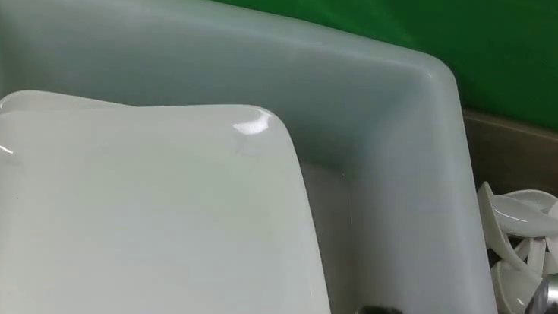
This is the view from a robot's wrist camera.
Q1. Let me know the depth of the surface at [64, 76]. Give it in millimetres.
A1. That's 553 mm.

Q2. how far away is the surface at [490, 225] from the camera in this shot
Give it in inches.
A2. Somewhere near 25.4 in.

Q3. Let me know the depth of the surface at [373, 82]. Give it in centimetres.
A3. It's 56.8 cm away.

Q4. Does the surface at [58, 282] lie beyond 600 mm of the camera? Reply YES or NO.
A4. NO

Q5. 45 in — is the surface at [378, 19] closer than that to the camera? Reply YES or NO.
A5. YES

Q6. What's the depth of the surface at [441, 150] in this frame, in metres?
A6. I'd estimate 0.531 m.

